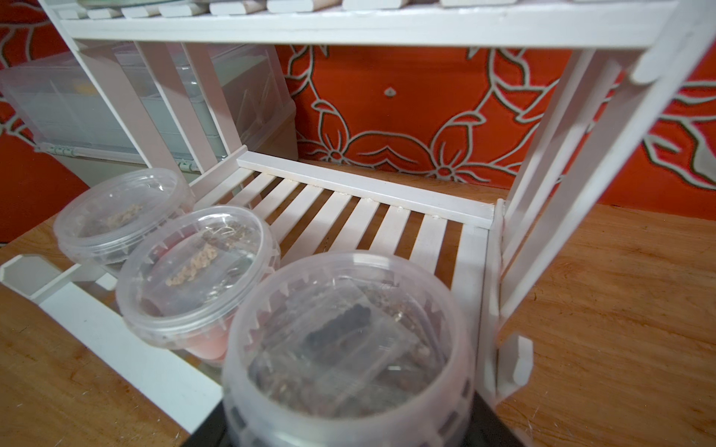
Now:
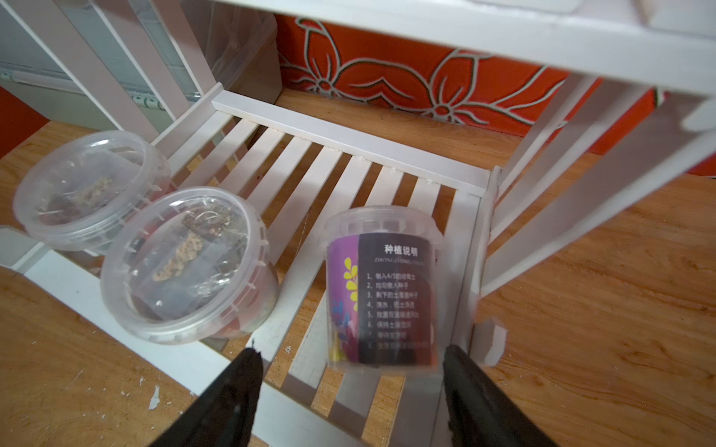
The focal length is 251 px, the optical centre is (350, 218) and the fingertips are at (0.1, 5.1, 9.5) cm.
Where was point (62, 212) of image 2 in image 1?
[94, 232]
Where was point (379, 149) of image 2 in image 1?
[386, 191]
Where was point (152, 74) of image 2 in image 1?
[192, 139]
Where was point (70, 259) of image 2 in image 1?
[85, 290]
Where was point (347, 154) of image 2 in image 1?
[356, 197]
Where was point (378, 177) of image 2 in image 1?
[385, 215]
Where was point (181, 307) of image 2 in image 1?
[188, 307]
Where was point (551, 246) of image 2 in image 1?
[553, 241]
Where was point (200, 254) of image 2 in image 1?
[213, 262]
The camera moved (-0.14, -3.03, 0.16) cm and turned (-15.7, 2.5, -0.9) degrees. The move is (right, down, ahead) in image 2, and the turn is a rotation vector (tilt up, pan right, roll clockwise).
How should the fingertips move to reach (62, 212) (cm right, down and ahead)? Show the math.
Same point in image 1: (94, 232)
Lens distortion: small
Corrected for the turn = (94, 232) rotated by (15.7, -2.5, 0.9) degrees = (64, 157)
Shift in y = 157 − 212 = -55 px
Pixels from centre = 157 − 218 = -61 px
Depth = (focal length × move down − pixels from centre × move ahead) / shift = (251 × (-3.03) − (-61) × 0.16) / (-55) = (-760.53 − (-9.76)) / (-55) = -750.77 / (-55) = 13.7 cm
Right of the camera = (x − centre x) × depth / focal length = (62 − 350) × 13.7 / 251 = -15.7 cm
Down from the camera = (y − centre y) × depth / focal length = (212 − 218) × 13.7 / 251 = -0.3 cm
From the fingertips = (right, down, depth) − fingertips = (-15.7, -0.3, 13.7) − (0.1, 5.1, 9.5) = (-15.8, -5.4, 4.2) cm
Would closing now pinch that exact spot? no
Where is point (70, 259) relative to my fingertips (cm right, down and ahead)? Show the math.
Same point in image 1: (85, 290)
Lens distortion: small
Corrected for the turn = (85, 290) rotated by (15.7, -2.5, 0.9) degrees = (71, 217)
Shift in y = 217 − 259 = -42 px
Pixels from centre = 217 − 218 = -1 px
Depth = (focal length × move down − pixels from centre × move ahead) / shift = (251 × (-3.03) − (-1) × 0.16) / (-42) = (-760.53 − (-0.16)) / (-42) = -760.37 / (-42) = 18.1 cm
Right of the camera ≈ -20.3 cm
Down from the camera ≈ 2.8 cm
From the fingertips = (right, down, depth) − fingertips = (-20.3, 2.8, 18.1) − (0.1, 5.1, 9.5) = (-20.4, -2.3, 8.6) cm
Would closing now pinch that exact spot? no
